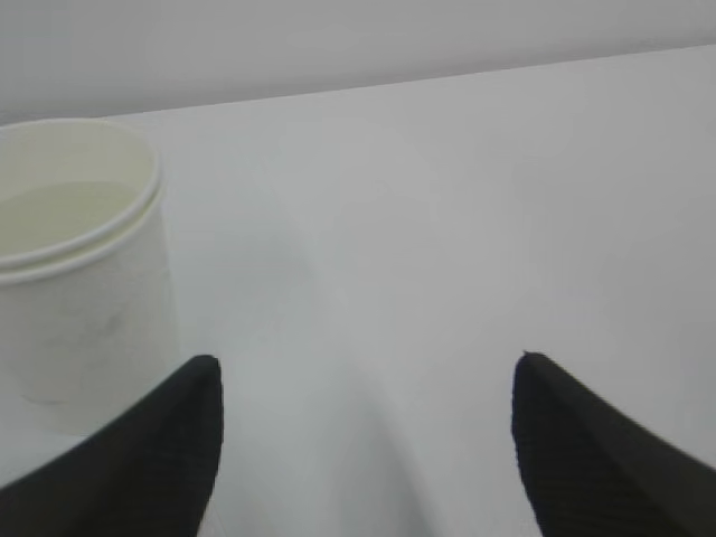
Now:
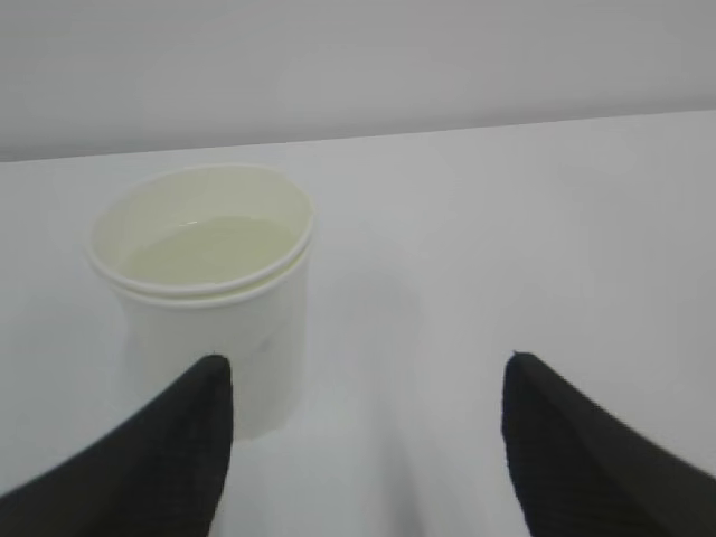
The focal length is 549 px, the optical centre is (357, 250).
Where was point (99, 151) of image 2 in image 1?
out of view
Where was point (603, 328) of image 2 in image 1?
[489, 272]
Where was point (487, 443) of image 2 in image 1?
[379, 399]
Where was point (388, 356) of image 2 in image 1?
[275, 323]
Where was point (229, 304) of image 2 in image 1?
[54, 276]
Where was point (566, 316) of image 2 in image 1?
[454, 264]
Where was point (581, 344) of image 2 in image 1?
[469, 290]
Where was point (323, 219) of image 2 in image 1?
[201, 188]
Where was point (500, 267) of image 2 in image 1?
[388, 223]
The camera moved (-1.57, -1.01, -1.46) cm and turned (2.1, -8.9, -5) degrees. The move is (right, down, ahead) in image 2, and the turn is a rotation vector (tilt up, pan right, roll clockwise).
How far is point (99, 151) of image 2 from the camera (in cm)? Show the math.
Same point in image 1: out of view, so can't triangulate
Estimated depth ≈ 42.5 cm
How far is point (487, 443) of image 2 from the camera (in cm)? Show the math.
Same point in image 1: (379, 399)
Lens distortion: small
Without the rotation = (379, 399) rotated by (-2.1, 8.9, 5) degrees = (452, 429)
Disparity in x = 452 − 487 = -35 px
Pixels from centre = 452 − 357 = 95 px
Depth = (focal length × move right − pixels from centre × move ahead) ÷ disparity = (549 × (-1.57) − 95 × (-1.46)) ÷ (-35) = (-861.93 − (-138.7)) ÷ (-35) = -723.23 ÷ (-35) = 20.7 cm
